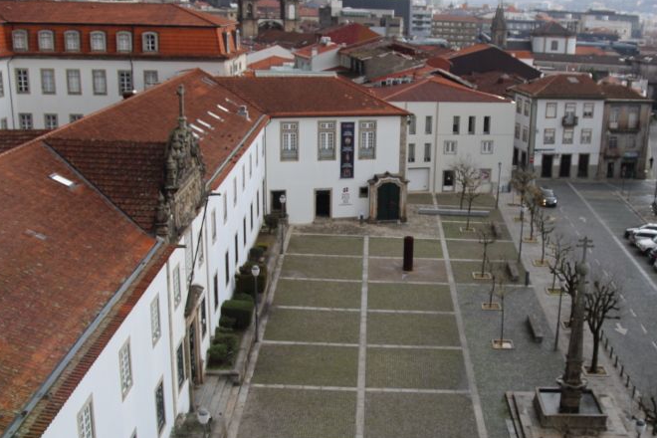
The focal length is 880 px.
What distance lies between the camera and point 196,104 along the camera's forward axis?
1999 inches

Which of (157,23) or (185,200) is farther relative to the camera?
(157,23)

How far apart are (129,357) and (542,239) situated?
1575 inches

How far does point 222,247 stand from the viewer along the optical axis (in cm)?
4189

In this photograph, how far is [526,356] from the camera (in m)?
39.7

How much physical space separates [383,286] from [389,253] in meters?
6.97

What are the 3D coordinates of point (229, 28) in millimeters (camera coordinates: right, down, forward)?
(-8256, -16124, 77411)

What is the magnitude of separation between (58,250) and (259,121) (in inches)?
1373

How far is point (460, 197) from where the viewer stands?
241 feet

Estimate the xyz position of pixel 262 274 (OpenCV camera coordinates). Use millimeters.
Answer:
(-3550, 3027, 48544)

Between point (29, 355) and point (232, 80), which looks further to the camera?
point (232, 80)

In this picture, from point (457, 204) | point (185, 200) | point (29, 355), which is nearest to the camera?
point (29, 355)

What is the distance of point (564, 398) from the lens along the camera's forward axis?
32.3m

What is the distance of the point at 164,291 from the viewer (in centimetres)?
2878

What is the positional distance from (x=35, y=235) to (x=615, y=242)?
4559 centimetres

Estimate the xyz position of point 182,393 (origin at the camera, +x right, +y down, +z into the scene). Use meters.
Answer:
(-5.17, 6.25, 31.94)

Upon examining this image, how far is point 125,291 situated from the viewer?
78.0 ft

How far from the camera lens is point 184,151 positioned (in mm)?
30756

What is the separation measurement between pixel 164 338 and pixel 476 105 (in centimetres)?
5068

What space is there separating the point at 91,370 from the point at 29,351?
2.08 metres

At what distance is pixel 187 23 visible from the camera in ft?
240

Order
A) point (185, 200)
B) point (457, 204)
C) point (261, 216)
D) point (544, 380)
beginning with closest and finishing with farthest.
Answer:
point (185, 200)
point (544, 380)
point (261, 216)
point (457, 204)

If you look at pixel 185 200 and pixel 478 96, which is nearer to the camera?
pixel 185 200
